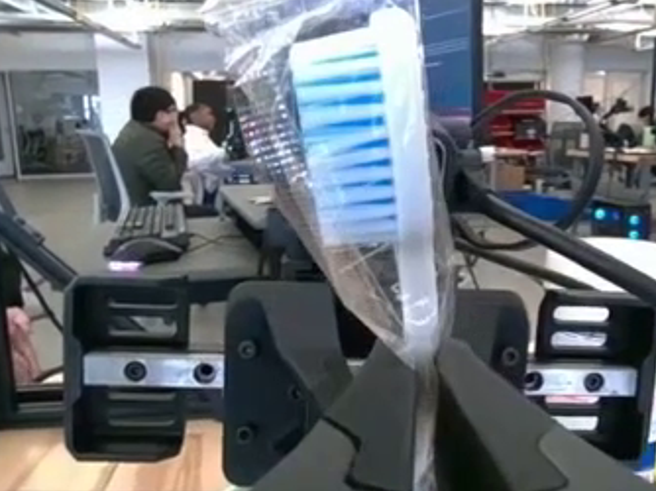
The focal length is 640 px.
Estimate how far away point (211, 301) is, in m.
1.074
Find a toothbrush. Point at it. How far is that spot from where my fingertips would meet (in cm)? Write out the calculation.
Where the fingertips would meet: at (421, 366), depth ~ 10.9 cm
Toothbrush: at (356, 77), depth ~ 9.5 cm
Forward = object depth - fingertip depth = 9.5 - 10.9 = -1.4 cm
Right of the fingertips ~ -1.1 cm
Down from the fingertips ~ -4.5 cm
Distance = sqrt(forward**2 + right**2 + down**2) = sqrt((-1.4)**2 + (-1.1)**2 + (-4.5)**2) = 4.8 cm
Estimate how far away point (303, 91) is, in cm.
9.7
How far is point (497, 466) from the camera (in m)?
0.065
